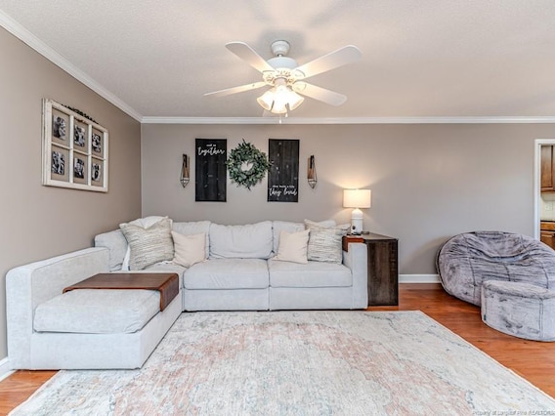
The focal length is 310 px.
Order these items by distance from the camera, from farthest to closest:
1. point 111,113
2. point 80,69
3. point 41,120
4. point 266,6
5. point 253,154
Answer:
point 253,154 → point 111,113 → point 80,69 → point 41,120 → point 266,6

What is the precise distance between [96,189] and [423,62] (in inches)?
135

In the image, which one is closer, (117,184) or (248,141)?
(117,184)

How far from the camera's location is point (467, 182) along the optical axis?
15.2 ft

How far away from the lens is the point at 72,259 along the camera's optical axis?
2491 millimetres

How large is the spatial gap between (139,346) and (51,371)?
2.09 ft

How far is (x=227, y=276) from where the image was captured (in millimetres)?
3255

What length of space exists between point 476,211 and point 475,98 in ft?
5.70

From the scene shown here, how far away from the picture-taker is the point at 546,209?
5687mm

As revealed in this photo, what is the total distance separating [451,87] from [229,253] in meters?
3.17

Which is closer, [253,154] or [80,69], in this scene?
[80,69]

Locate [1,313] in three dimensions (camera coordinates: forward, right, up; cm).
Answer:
(201, -190, -73)

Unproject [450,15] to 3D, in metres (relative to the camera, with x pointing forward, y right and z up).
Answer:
(2.08, 1.15, 1.28)

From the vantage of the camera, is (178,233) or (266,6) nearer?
(266,6)

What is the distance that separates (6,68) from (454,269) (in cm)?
477

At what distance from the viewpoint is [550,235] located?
540 cm

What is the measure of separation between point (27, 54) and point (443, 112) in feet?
15.3

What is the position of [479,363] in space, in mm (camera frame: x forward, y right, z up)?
(2310, 1475, -1143)

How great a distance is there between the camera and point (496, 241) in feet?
13.4

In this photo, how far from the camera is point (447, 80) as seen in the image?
125 inches

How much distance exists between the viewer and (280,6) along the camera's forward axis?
192cm

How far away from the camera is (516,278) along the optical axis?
11.3 feet

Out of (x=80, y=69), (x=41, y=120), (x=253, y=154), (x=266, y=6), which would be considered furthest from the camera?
(x=253, y=154)
